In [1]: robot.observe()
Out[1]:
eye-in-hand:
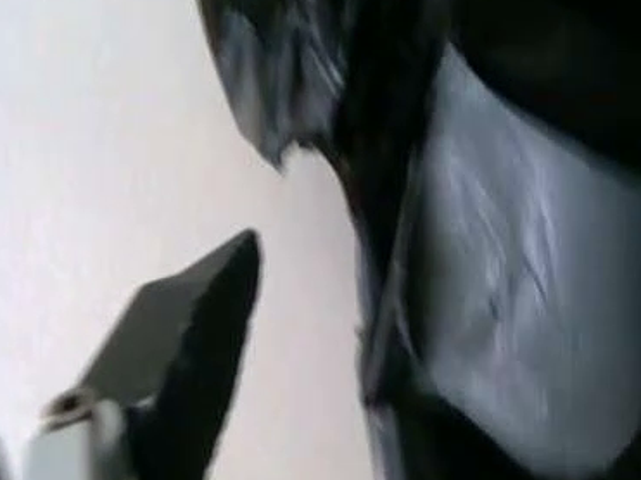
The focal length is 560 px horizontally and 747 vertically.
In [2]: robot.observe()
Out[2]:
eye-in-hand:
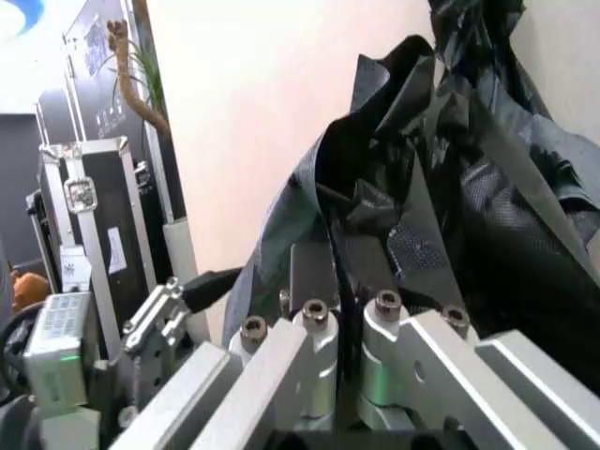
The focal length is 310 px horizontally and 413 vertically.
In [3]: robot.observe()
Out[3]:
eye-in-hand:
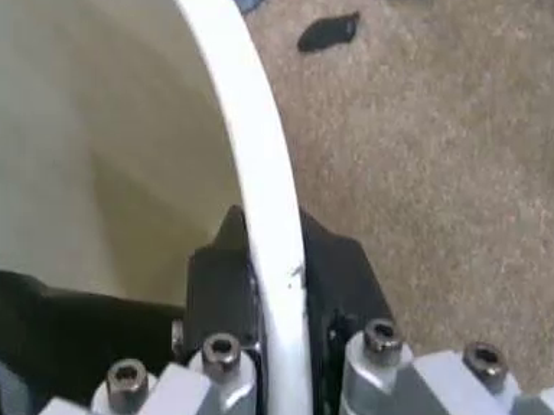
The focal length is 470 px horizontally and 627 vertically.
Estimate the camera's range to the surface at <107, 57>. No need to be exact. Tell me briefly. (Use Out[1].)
The surface at <107, 57> sits 0.27 m from the camera.

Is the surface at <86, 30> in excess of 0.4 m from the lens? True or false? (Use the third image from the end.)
False.

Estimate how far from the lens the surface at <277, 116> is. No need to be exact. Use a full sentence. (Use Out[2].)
The distance between the lens and the surface at <277, 116> is 0.51 m.

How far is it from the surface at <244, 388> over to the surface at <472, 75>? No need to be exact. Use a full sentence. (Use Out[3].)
Taking depth into account, the surface at <244, 388> and the surface at <472, 75> are 0.36 m apart.

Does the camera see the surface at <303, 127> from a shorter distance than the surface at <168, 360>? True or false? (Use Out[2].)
False.

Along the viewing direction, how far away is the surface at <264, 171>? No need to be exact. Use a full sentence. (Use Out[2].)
The estimated depth of the surface at <264, 171> from the camera is 0.54 m.

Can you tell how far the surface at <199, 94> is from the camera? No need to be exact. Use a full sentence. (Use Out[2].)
Looking through the camera, the surface at <199, 94> is about 0.62 m away.

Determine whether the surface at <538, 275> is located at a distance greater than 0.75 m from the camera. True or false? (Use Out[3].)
False.

